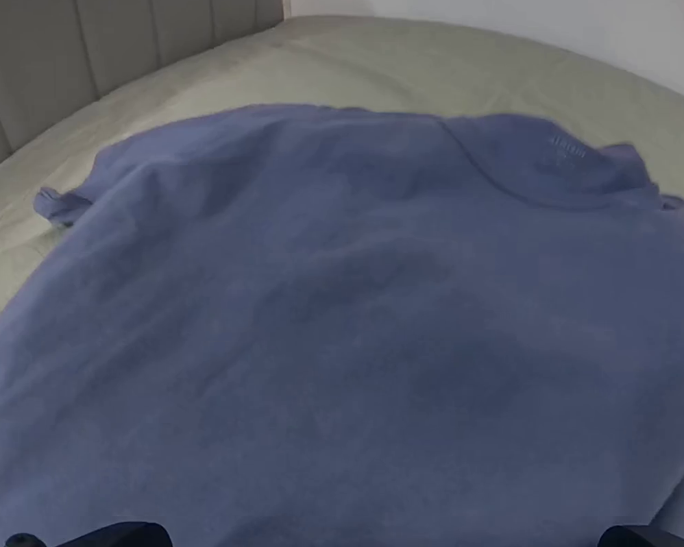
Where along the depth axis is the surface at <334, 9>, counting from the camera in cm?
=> 91.7 cm
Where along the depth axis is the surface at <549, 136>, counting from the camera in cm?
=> 21.7 cm
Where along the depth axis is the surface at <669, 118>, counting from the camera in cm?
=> 43.6 cm
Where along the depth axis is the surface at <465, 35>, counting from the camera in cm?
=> 68.5 cm
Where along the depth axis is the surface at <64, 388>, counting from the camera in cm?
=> 13.1 cm
